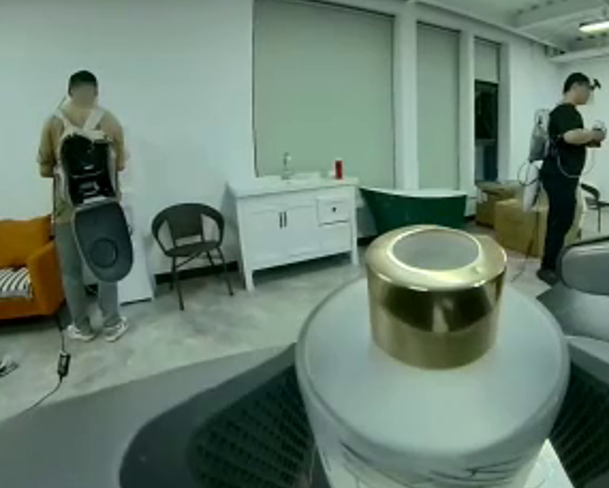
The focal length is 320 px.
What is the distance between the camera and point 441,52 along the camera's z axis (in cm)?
322.4

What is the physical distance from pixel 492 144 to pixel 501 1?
200.5 centimetres

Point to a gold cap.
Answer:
(436, 296)

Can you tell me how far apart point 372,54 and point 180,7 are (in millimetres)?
1916

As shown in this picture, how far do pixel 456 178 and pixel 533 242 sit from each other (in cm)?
151.8

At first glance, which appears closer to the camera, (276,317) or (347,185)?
(276,317)

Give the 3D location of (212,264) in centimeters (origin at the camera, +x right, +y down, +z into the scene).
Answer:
(-79.3, 18.0, 297.2)

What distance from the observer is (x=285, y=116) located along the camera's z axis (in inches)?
117.57

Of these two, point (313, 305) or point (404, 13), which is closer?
point (313, 305)

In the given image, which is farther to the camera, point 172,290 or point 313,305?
point 172,290

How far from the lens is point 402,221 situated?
113.52 inches

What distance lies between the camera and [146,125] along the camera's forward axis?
2639mm

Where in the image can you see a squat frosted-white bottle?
[432,424]

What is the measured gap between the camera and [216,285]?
2.85 m

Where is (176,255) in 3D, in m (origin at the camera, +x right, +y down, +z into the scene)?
(-0.950, 0.099, 2.534)

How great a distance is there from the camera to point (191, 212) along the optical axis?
108.65 inches

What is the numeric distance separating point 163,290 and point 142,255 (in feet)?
1.31

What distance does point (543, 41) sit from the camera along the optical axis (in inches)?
126.06

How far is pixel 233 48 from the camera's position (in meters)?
2.66
